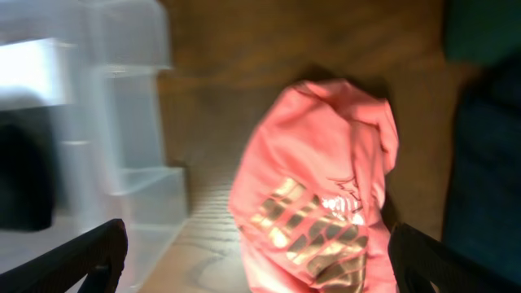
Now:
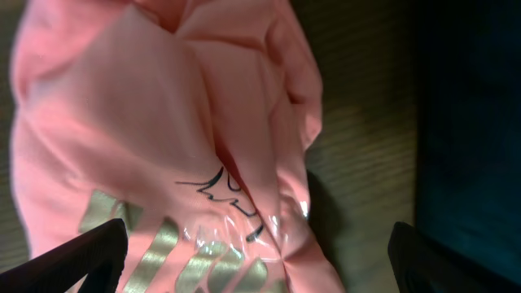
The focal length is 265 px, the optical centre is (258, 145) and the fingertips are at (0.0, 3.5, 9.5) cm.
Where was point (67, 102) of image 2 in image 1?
[294, 138]
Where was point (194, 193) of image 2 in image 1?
[334, 185]
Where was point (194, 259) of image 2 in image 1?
[322, 217]
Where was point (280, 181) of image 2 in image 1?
[372, 188]
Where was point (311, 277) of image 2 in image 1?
[380, 239]
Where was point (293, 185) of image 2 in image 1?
[378, 190]
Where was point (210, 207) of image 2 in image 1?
[339, 193]
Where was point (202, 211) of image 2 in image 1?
[334, 194]
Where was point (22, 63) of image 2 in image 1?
[272, 118]
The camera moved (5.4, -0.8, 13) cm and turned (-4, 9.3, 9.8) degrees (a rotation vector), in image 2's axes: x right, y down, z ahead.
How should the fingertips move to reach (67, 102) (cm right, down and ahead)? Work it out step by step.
Same point in image 1: (294, 138)
Lens distortion: small
With the camera's turn undone = (294, 138) rotated by (4, -9.3, -9.8) degrees = (248, 117)
Parallax in x = 248 - 67 = 181 px
Pixels from centre = 248 - 258 = -10 px
Depth = (focal length * move right - pixels from centre * move ahead) / parallax = (265 * 5.4 - (-10) * 13) / 181 = (1431 - (-130)) / 181 = 1561 / 181 = 8.6 cm
Right of the camera = (x - centre x) * depth / focal length = (67 - 258) * 8.6 / 265 = -6.2 cm
Down from the camera = (y - centre y) * depth / focal length = (102 - 145) * 8.6 / 265 = -1.4 cm
From the fingertips = (right, down, depth) - fingertips = (-6.2, -1.4, 8.6) - (0.0, 3.5, 9.5) = (-6.2, -4.9, -0.9) cm
Between the fingers? no
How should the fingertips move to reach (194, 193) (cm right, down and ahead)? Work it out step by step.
Same point in image 1: (334, 185)
Lens distortion: small
With the camera's turn undone = (334, 185) rotated by (4, -9.3, -9.8) degrees = (293, 156)
Parallax in x = 293 - 194 = 99 px
Pixels from centre = 293 - 258 = 35 px
Depth = (focal length * move right - pixels from centre * move ahead) / parallax = (265 * 5.4 - 35 * 13) / 99 = (1431 - 455) / 99 = 976 / 99 = 9.9 cm
Right of the camera = (x - centre x) * depth / focal length = (194 - 258) * 9.9 / 265 = -2.4 cm
Down from the camera = (y - centre y) * depth / focal length = (193 - 145) * 9.9 / 265 = 1.8 cm
From the fingertips = (right, down, depth) - fingertips = (-2.4, 1.8, 9.9) - (0.0, 3.5, 9.5) = (-2.4, -1.7, 0.4) cm
Between the fingers? maybe
